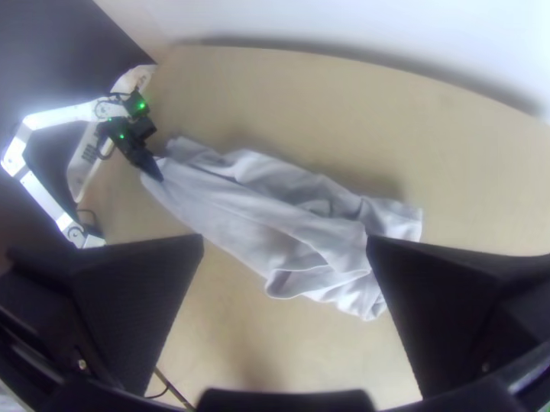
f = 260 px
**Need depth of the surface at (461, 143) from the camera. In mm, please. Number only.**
328

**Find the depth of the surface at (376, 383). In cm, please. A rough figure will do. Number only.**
29

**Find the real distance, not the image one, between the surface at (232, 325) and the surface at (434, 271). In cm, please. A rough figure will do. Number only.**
40

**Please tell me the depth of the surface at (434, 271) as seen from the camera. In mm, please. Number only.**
62

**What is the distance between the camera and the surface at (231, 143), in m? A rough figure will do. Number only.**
0.52

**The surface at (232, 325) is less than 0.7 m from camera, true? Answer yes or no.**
yes

